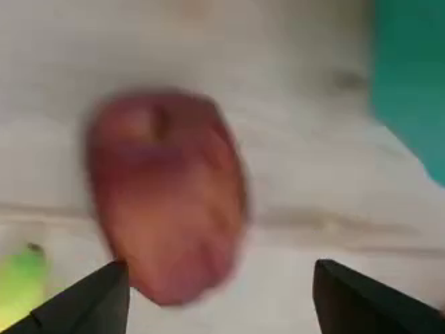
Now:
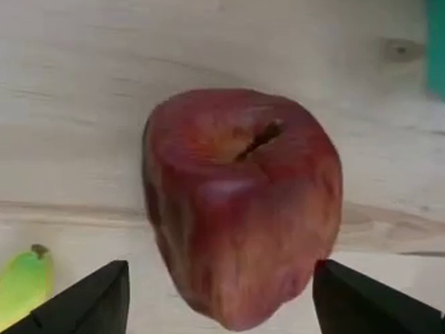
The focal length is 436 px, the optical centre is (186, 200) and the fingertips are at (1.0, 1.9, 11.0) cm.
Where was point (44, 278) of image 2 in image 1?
[39, 273]
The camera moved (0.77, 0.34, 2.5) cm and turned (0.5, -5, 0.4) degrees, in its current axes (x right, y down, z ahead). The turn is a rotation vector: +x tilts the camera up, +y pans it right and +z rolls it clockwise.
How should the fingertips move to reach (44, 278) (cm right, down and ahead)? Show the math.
Match in image 1: (39, 273)
Lens distortion: small
Without the rotation = (39, 273) rotated by (-0.5, 5, -0.4) degrees = (81, 276)
Shift in x = 81 - 44 = 37 px
Pixels from centre = 81 - 186 = -105 px
Depth = (focal length * move right - pixels from centre * move ahead) / shift = (436 * 0.77 - (-105) * 2.5) / 37 = (335.72 - (-262.5)) / 37 = 598.22 / 37 = 16.2 cm
Right of the camera = (x - centre x) * depth / focal length = (44 - 186) * 16.2 / 436 = -5.3 cm
Down from the camera = (y - centre y) * depth / focal length = (278 - 200) * 16.2 / 436 = 2.9 cm
Offset = (right, down, depth) - fingertips = (-5.3, 2.9, 16.2) - (1.0, 1.9, 11.0) = (-6.3, 1.0, 5.2) cm
Is that point where the fingertips would close? no
